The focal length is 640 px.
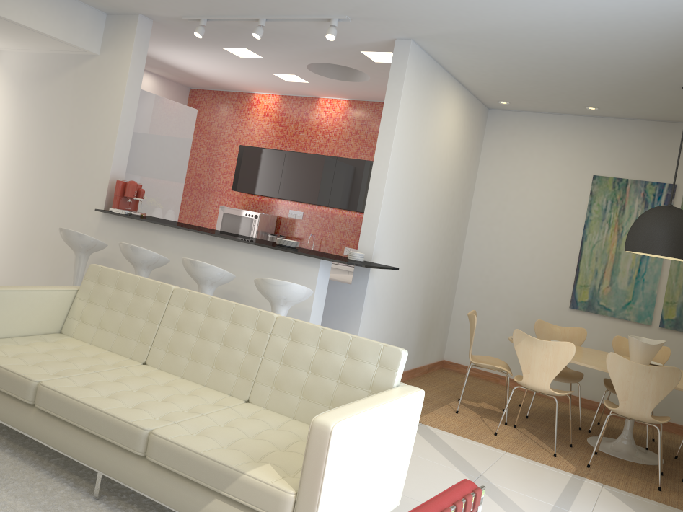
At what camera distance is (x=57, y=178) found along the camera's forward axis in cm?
667

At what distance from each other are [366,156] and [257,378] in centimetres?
537

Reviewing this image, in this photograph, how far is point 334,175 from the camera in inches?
325

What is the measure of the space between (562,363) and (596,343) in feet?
7.10

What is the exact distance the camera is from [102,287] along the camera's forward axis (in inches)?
166

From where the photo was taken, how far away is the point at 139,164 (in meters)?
6.82

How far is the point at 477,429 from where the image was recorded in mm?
5464

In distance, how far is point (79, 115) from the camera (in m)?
6.56

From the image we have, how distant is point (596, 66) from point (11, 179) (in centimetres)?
611

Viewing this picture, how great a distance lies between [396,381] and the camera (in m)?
3.21

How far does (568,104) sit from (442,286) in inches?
95.2

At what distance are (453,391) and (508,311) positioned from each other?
1.33 meters

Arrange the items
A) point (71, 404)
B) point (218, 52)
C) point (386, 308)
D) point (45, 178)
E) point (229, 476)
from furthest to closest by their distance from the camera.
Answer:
1. point (218, 52)
2. point (45, 178)
3. point (386, 308)
4. point (71, 404)
5. point (229, 476)

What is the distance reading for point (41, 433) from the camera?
3.20 metres

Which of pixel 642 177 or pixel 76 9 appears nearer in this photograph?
pixel 76 9

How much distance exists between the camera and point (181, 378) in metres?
3.70

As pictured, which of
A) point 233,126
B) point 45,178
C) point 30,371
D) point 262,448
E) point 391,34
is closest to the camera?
point 262,448

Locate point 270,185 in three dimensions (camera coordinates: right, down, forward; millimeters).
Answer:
(-971, -967, 8729)

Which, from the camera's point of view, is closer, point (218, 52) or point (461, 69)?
point (461, 69)

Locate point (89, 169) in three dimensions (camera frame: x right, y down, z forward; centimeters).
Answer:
(-257, -88, 644)

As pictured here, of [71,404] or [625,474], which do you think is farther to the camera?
[625,474]

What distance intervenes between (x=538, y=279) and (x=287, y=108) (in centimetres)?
423

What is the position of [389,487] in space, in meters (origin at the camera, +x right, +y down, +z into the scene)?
(0.23, 1.10, 3.08)
